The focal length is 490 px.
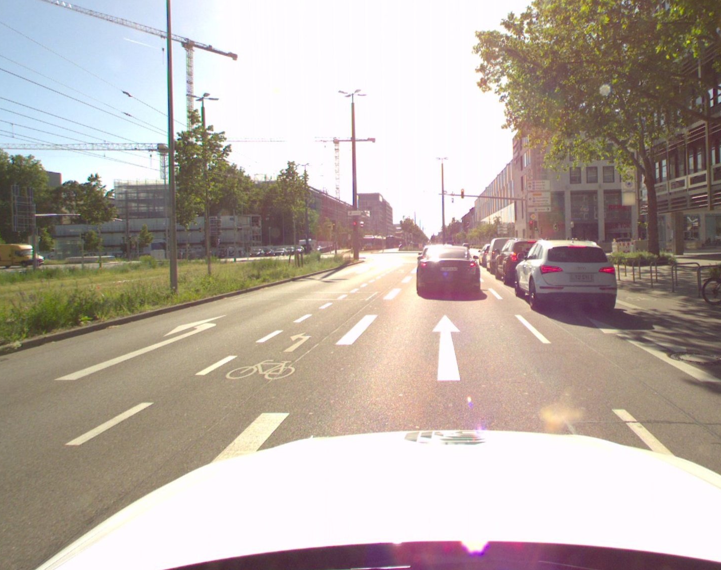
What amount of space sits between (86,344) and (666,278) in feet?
59.3

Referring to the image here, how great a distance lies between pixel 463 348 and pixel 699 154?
30.7 m

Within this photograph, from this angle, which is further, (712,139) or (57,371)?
(712,139)

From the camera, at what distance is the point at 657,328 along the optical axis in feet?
26.7

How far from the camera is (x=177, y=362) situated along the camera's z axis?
22.5 feet

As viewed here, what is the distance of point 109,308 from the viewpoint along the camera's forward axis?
10.7 metres

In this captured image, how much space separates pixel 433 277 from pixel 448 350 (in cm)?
782

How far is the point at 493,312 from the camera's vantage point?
33.9 feet

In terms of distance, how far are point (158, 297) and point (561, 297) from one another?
9670mm

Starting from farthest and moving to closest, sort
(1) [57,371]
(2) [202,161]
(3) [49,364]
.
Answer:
(2) [202,161] → (3) [49,364] → (1) [57,371]

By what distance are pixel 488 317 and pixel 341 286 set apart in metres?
8.68

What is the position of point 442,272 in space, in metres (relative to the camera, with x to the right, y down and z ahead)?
(2.51, -0.38, 14.22)

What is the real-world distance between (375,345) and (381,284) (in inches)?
416

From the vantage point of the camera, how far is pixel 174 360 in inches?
273

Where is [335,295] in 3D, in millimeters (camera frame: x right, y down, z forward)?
(-601, 285, 14407)

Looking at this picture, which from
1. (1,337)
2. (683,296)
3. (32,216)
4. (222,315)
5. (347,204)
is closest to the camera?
(1,337)

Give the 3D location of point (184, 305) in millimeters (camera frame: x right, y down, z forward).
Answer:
(-3981, 424, 12242)

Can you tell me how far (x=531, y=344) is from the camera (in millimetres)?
6999

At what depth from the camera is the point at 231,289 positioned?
15500mm

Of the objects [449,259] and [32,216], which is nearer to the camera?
[449,259]

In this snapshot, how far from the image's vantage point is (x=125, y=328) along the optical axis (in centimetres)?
959

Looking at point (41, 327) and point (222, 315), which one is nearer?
point (41, 327)

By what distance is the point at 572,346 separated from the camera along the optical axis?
6769mm
